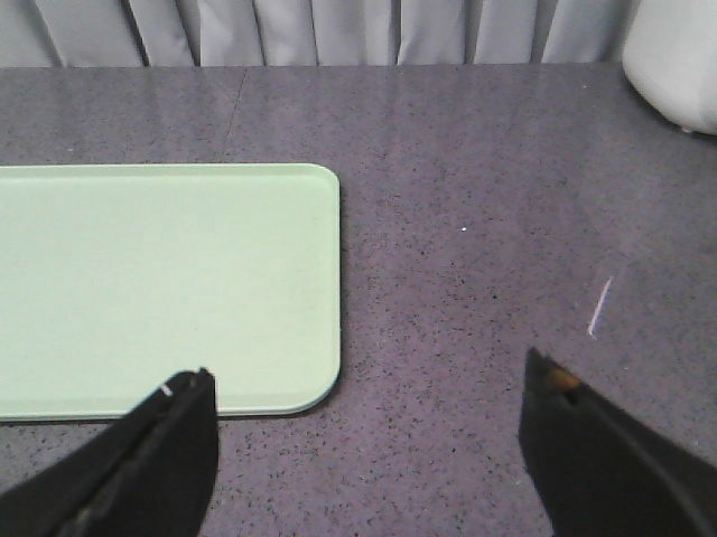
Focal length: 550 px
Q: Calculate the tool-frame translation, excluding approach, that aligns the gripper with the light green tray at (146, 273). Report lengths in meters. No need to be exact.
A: 0.17 to the left, 0.09 down
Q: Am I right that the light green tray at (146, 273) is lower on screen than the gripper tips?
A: no
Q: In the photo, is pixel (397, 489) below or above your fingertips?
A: below
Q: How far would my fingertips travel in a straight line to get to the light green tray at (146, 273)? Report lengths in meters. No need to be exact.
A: 0.35
